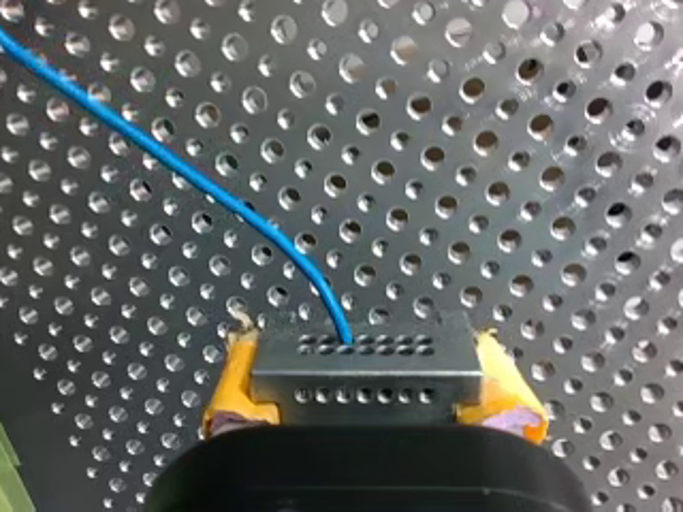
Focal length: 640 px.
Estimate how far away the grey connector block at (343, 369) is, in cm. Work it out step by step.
Actual size ≈ 4.0 cm
Endpoints: (255, 369), (479, 369)
Apparent size = 479 - 255 = 224 px
Depth = focal length * actual size / apparent size = 640 * 4.0 / 224 = 11.4 cm
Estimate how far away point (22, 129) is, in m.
0.270
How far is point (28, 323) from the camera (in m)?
0.303
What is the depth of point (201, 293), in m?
0.283
